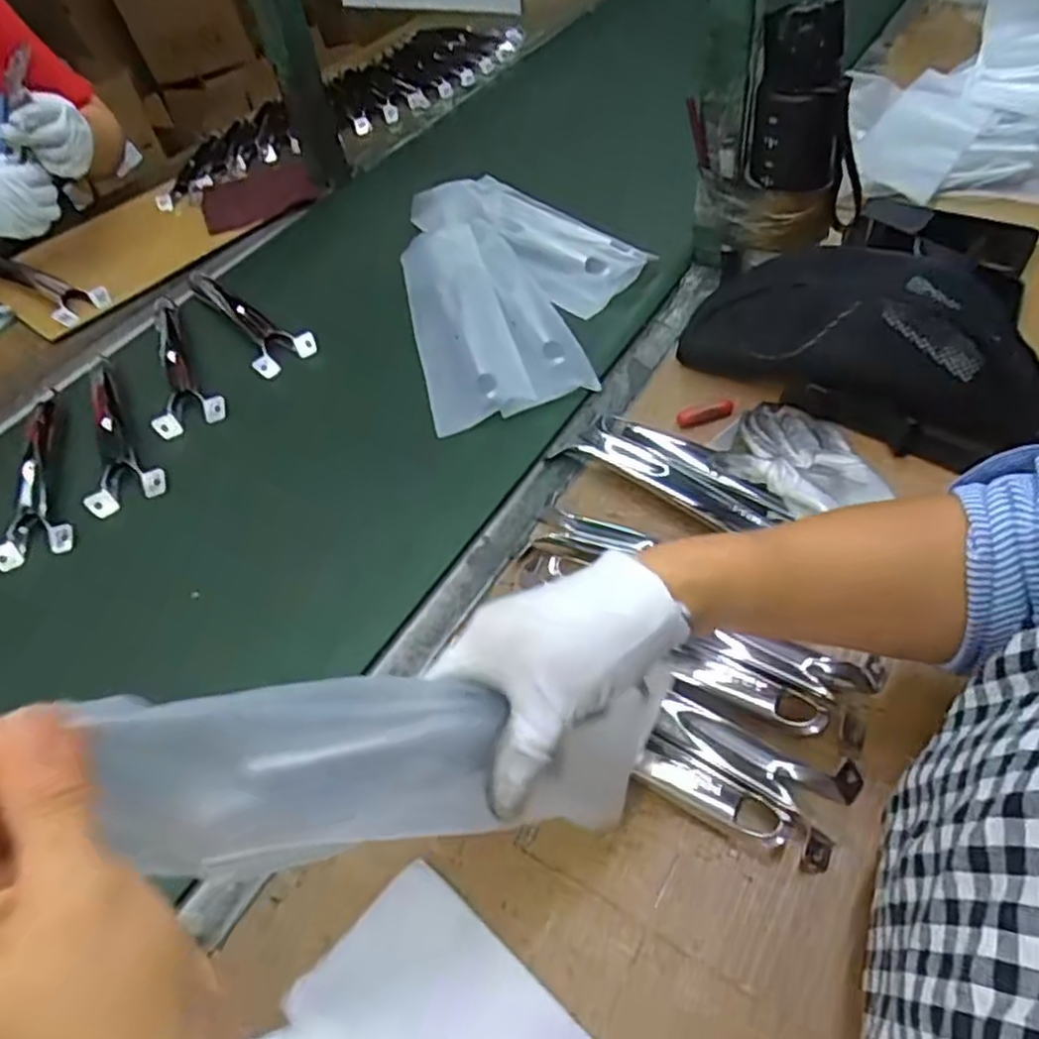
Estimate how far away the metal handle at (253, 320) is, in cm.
78.5
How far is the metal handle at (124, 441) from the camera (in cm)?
68.5
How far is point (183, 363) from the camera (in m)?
0.740
